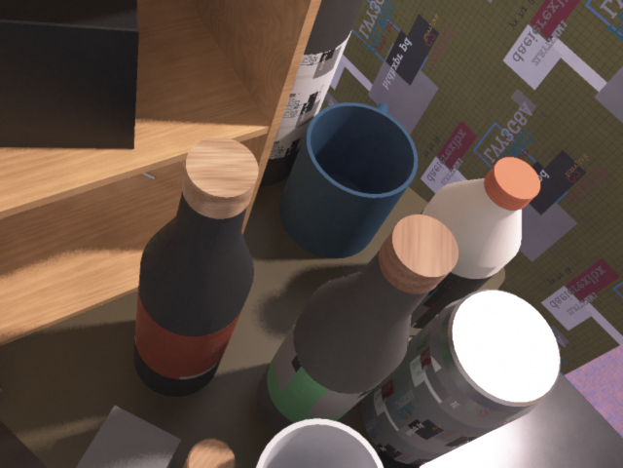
How far off is the jar near column 463, row 377 from whoever took this picture? -> 13.6 inches.
camera distance: the mug near column 355, row 163 less than the surface at column 274, row 88? -> No.
What's the camera's distance to the bottle near column 355, row 328? -> 12.4 inches.
Compute the depth of the surface at column 98, row 373 in camera coordinates. -> 17.3 inches.
Would the surface at column 317, row 204 be farther from the viewpoint than the surface at column 449, row 381? -> Yes.
